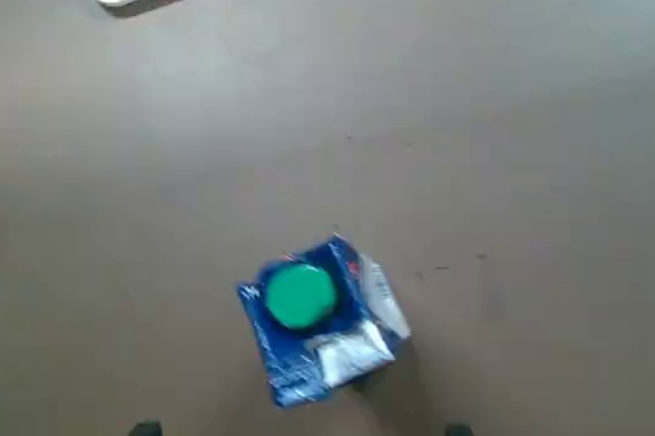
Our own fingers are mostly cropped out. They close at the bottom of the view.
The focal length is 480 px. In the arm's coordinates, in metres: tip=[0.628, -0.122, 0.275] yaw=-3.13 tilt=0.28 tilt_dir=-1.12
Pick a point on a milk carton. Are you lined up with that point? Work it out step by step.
Milk carton: pixel (315, 317)
Where the gripper would land: (364, 366)
Offset right in the image ≈ -0.011 m
Offset up in the image ≈ 0.039 m
Image right, in the arm's axes = (cos(yaw), sin(yaw)) = (cos(-3.13), sin(-3.13)) = (-1.000, -0.012)
Image up, in the arm's axes = (-sin(yaw), cos(yaw)) = (0.012, -1.000)
Move = offset right × image right + offset up × image up = -0.011 × (-1.000, -0.012) + 0.039 × (0.012, -1.000) = (0.011, -0.039) m
New position = tip + move = (0.628, -0.122) + (0.011, -0.039) = (0.639, -0.161) m
Distance to move = √(0.011² + (-0.039)²) = 0.041 m
Lined up (within 0.02 m)? 0.041 ≥ 0.02, so no
